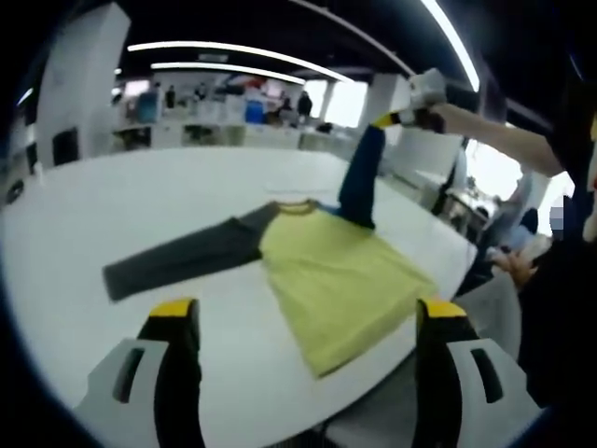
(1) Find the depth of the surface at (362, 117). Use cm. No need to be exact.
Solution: 423 centimetres
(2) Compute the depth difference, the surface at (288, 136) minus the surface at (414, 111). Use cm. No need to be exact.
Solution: 222 centimetres
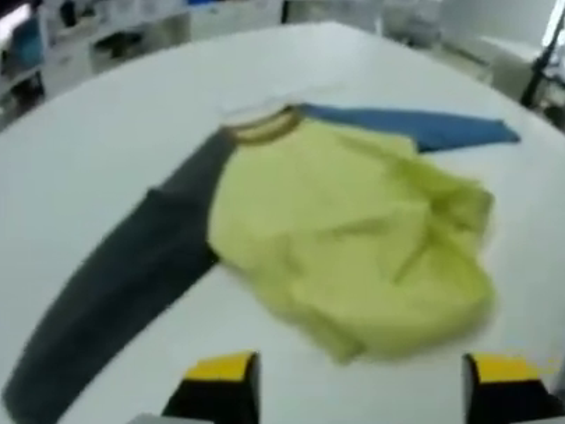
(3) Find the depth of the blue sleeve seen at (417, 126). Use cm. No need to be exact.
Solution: 45 centimetres
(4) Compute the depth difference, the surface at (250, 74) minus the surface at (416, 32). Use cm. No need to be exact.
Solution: -210 centimetres
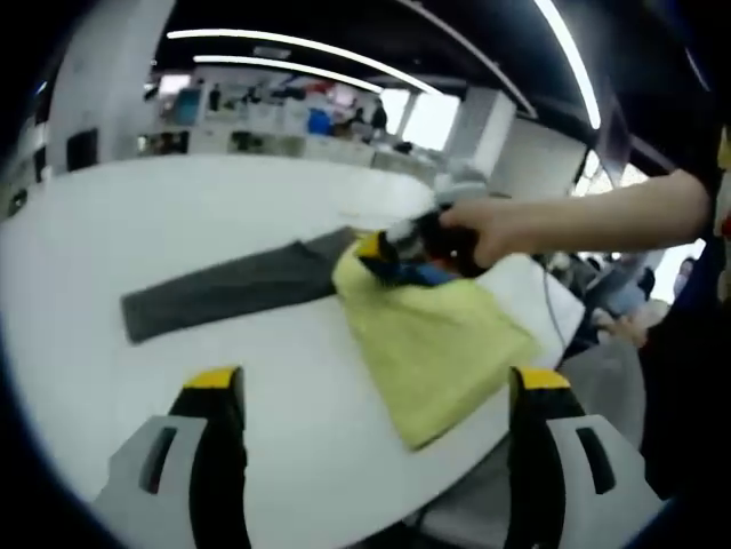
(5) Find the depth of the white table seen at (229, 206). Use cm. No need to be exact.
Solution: 47 centimetres
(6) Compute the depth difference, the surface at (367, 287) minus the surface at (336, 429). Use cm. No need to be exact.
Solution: 19 centimetres
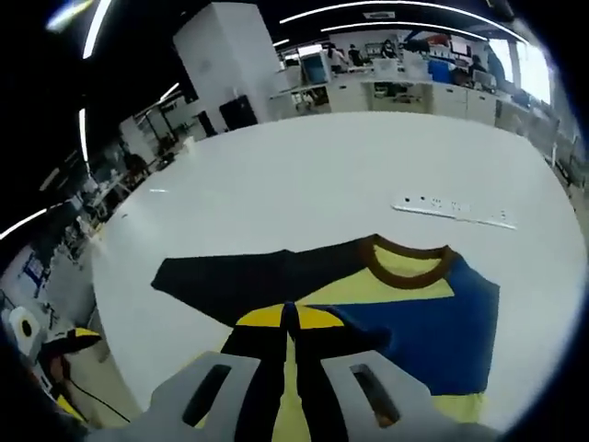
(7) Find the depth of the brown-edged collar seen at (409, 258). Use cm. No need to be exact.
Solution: 24 centimetres
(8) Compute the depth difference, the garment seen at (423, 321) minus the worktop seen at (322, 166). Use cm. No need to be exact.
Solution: -31 centimetres
